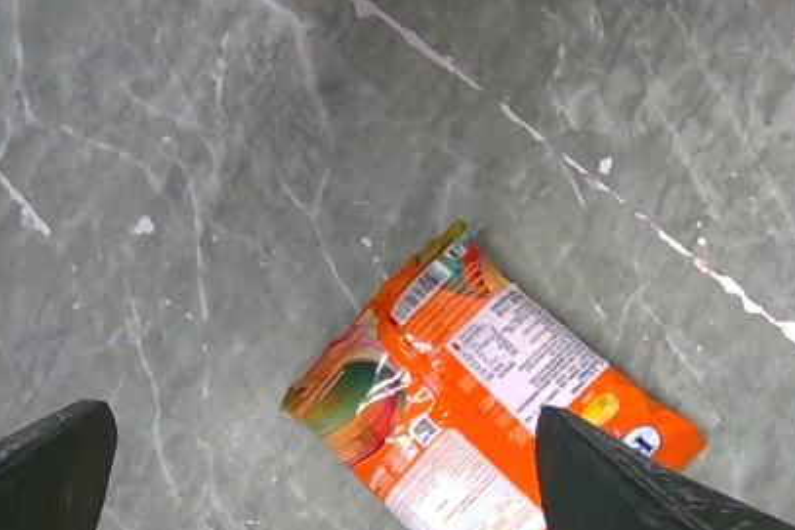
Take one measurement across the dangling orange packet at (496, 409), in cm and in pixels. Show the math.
Real size ≈ 12.0 cm
Endpoints: (390, 509), (575, 337)
Size in pixels = √((575 - 390)² + (509 - 337)²) = 253 px
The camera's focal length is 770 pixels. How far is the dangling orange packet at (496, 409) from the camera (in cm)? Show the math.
Depth = focal length × real size / size in pixels = 770 × 12.0 / 253 = 36.5 cm
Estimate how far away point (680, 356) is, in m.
0.369
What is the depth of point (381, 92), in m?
0.422
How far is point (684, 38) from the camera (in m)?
0.383
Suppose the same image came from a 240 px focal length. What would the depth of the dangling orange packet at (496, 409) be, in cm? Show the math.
Depth = focal length × real size / size in pixels = 240 × 12.0 / 253 = 11.4 cm
